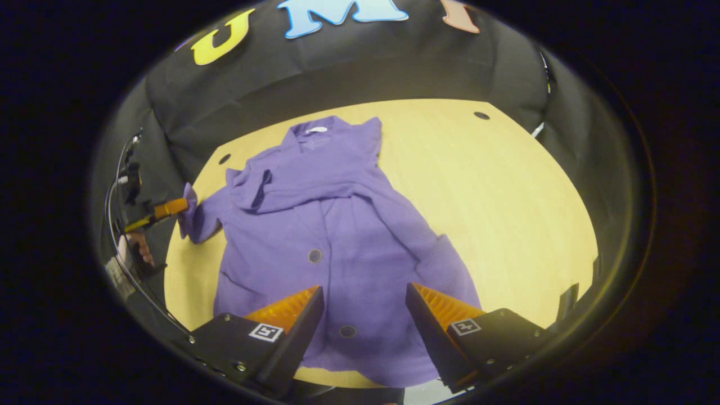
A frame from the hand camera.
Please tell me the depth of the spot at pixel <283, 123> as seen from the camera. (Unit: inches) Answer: The depth is 20.4 inches.
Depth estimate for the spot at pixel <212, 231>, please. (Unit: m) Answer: Looks like 0.289 meters.
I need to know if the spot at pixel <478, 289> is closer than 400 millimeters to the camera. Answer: yes
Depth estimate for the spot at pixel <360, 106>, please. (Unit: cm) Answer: 49.7 centimeters.
